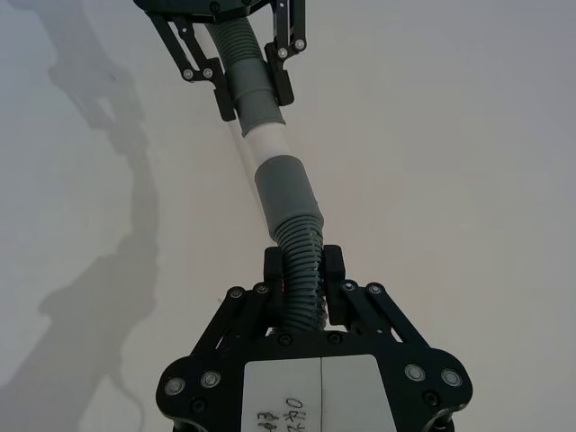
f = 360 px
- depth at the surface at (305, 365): 102 millimetres
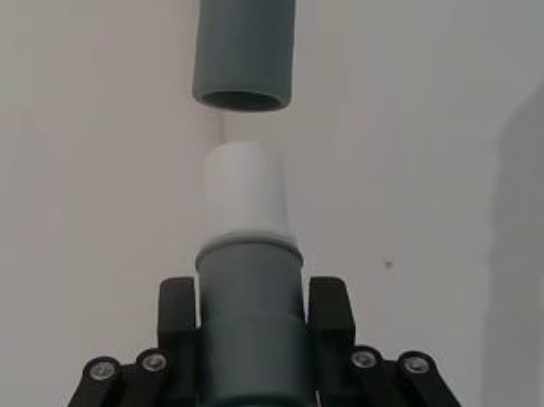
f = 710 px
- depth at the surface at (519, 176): 301 millimetres
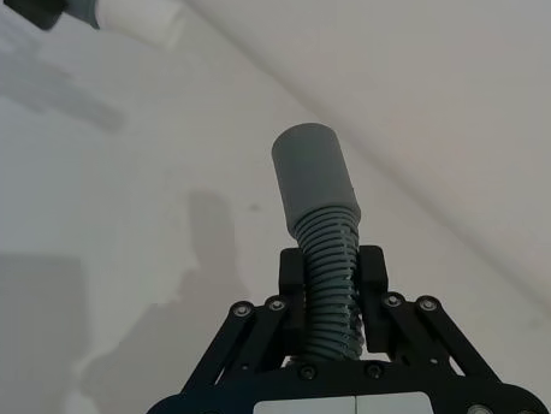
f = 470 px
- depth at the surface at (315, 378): 117 millimetres
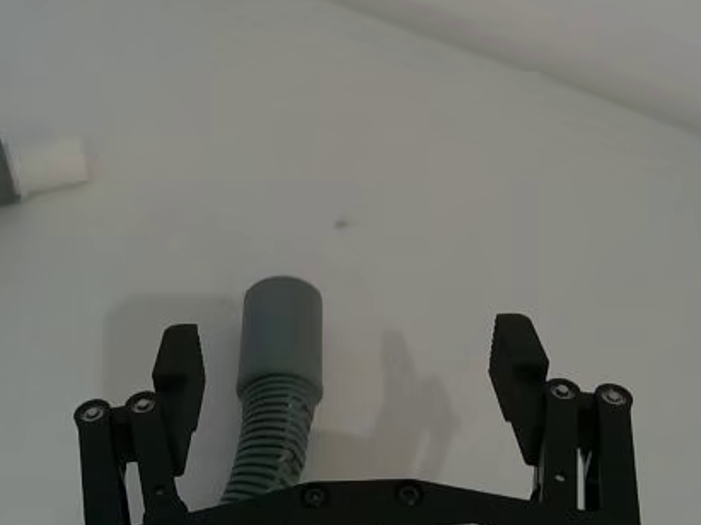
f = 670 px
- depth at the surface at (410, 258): 273 millimetres
